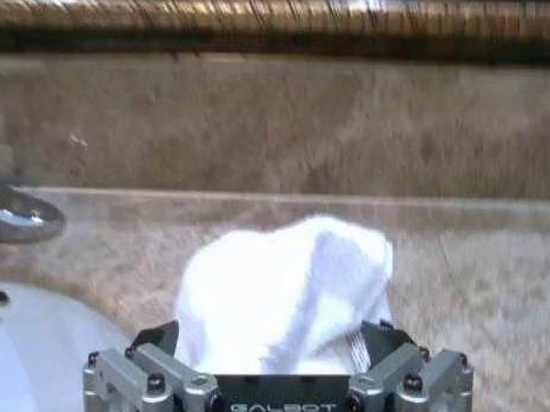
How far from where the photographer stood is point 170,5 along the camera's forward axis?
1.337ft

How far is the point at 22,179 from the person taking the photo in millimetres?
476

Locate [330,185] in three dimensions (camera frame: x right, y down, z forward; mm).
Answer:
(70, -20, 490)

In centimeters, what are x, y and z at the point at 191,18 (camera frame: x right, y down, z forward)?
(-9.2, -15.5, 41.2)

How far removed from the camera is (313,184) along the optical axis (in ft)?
1.604

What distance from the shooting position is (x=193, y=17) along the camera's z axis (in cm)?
41.2

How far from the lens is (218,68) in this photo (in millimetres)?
435

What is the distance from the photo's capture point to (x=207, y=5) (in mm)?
410

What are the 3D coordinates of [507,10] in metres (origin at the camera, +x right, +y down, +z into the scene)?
(0.243, -0.155, 0.414)

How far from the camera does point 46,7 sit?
0.399m

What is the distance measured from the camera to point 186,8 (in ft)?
1.342

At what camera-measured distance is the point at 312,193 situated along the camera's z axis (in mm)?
492
